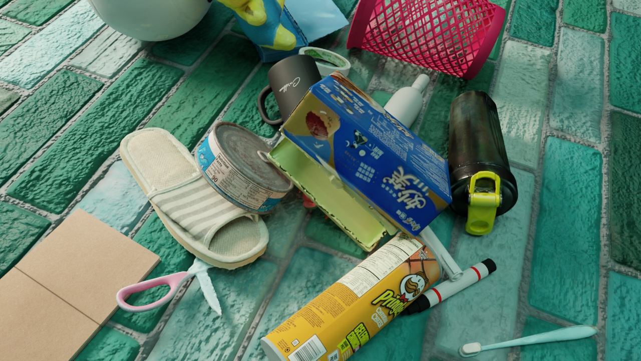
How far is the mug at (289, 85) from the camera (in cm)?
71.7
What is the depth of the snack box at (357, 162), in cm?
58.4
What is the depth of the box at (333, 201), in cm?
59.8
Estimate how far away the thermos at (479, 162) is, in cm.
66.8
